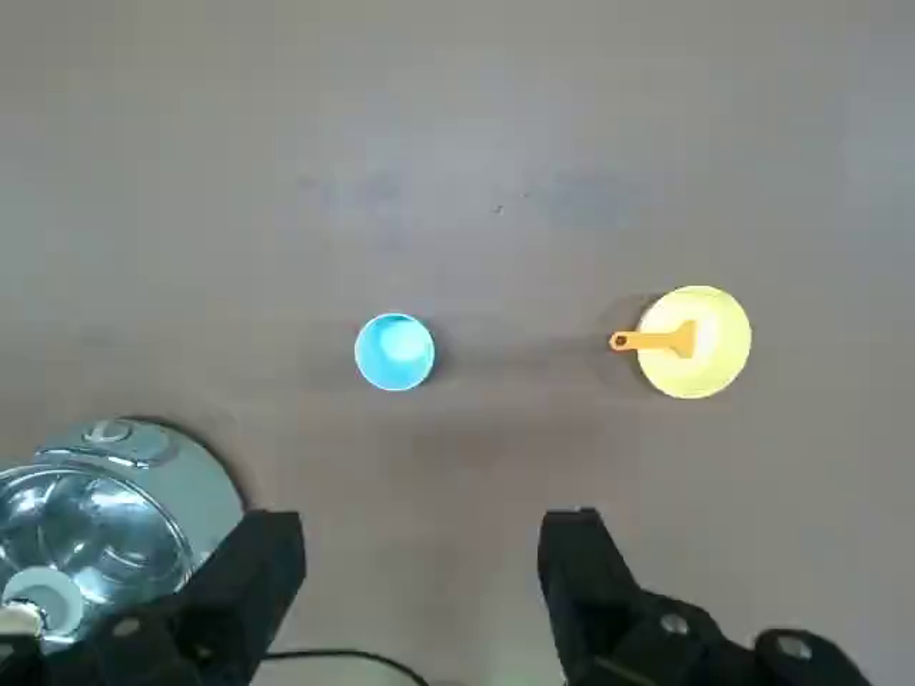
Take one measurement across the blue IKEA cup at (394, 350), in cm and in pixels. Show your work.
Real size ≈ 8.3 cm
Edge pixels: (394, 313), (394, 390)
Size in pixels = 390 - 313 = 77 px
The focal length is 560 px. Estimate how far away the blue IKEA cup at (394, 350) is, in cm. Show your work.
Distance from the camera = focal length · real size / size in pixels = 560 · 8.3 / 77 = 60.4 cm
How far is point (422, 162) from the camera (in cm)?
58.1
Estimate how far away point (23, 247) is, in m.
0.597
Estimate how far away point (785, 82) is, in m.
0.568
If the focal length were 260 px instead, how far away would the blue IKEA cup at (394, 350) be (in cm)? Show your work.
Distance from the camera = focal length · real size / size in pixels = 260 · 8.3 / 77 = 28.0 cm
